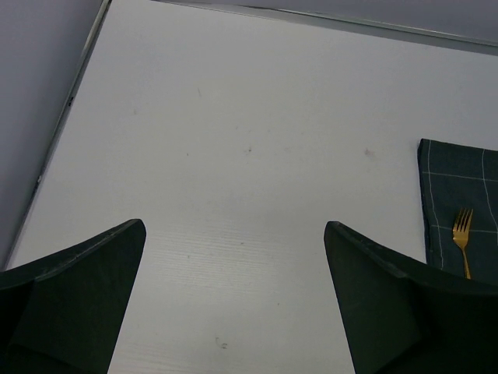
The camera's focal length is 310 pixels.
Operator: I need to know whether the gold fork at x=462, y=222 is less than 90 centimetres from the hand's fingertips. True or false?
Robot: true
